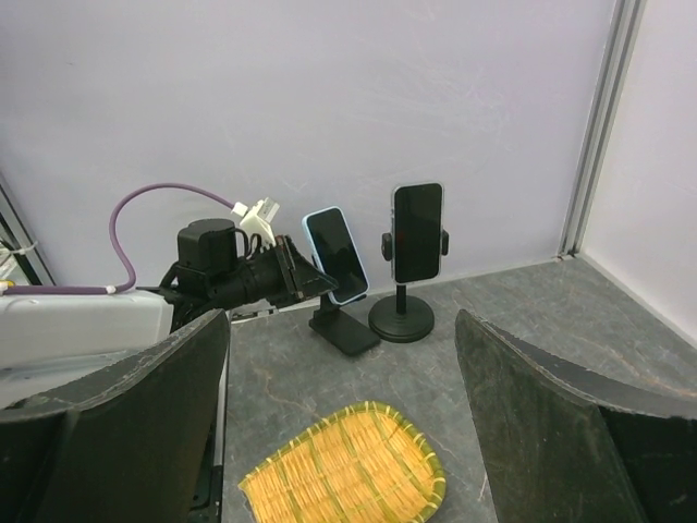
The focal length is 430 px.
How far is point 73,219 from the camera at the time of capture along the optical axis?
2.299ft

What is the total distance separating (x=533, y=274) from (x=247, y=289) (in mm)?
562

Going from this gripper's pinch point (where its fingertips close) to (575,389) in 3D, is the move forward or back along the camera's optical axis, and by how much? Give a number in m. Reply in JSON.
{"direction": "back", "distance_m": 0.069}

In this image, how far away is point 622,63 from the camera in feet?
2.331

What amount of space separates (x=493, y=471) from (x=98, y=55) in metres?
0.702

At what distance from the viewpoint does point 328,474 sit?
50.5 centimetres

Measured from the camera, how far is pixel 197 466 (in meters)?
0.121

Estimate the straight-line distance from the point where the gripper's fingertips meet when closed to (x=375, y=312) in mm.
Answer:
597

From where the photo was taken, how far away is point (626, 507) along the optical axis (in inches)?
2.50

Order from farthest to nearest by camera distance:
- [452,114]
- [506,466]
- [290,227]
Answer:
1. [290,227]
2. [452,114]
3. [506,466]

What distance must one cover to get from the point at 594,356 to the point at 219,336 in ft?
2.165

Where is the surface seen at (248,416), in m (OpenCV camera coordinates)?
(-0.137, 0.217, 0.597)

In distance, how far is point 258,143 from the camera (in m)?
0.694

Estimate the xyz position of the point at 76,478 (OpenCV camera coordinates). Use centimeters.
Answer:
(-4.3, 3.4, 6.6)

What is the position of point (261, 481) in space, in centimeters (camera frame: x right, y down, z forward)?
(-9.7, 25.1, 48.5)

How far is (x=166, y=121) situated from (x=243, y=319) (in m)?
0.367

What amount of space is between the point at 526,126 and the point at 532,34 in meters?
0.153

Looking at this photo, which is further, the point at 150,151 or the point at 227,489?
the point at 150,151

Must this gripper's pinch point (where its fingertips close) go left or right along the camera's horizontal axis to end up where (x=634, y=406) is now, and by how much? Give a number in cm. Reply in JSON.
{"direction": "right", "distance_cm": 4.8}

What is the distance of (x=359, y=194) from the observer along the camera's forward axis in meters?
0.777

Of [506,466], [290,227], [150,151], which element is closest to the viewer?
[506,466]

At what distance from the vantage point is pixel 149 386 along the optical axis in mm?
91

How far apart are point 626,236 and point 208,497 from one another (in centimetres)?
80.1

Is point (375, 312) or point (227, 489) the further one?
point (375, 312)

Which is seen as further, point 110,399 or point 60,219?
point 60,219

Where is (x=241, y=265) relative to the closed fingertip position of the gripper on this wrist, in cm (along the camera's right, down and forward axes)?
(-13.4, -1.7, 40.0)

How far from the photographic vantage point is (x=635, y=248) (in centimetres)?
76.0
